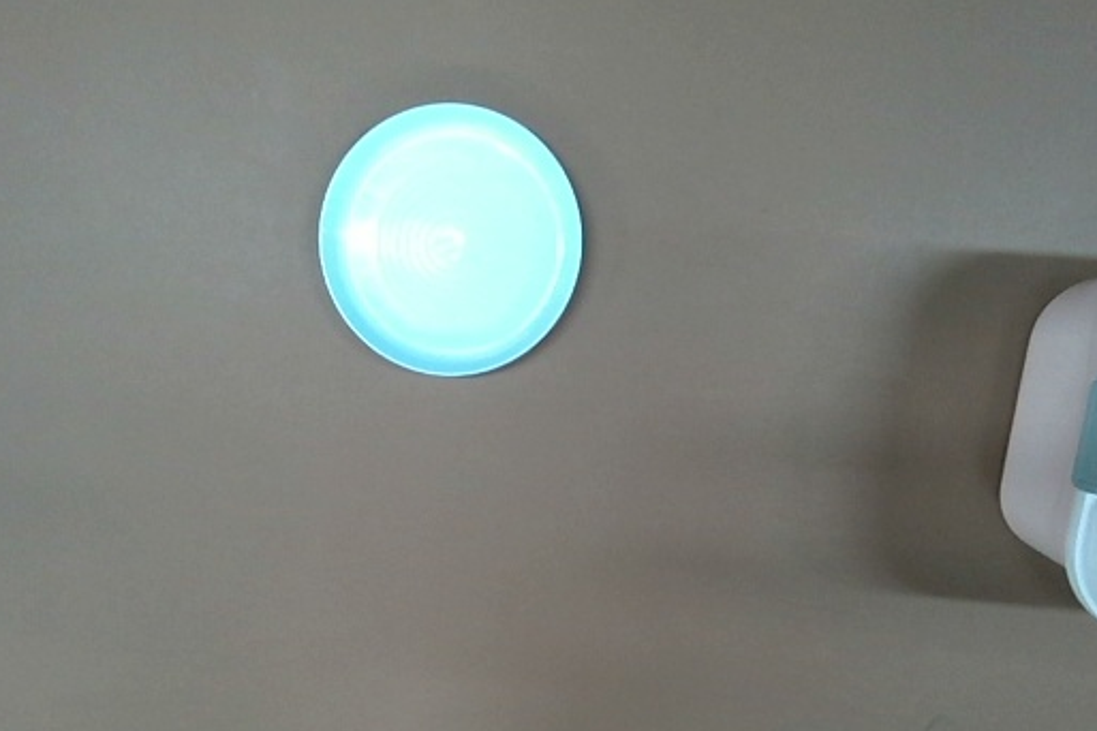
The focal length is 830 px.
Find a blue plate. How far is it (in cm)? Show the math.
Pixel: (452, 229)
Endpoints: (450, 103), (450, 375)
Size in pixels = 375 - 103 = 272 px
True size ≈ 18.5 cm
Depth = focal length * true size / size in pixels = 830 * 18.5 / 272 = 56.5 cm
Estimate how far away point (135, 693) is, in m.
0.68
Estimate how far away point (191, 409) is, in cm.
62.7
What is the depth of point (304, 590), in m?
0.65
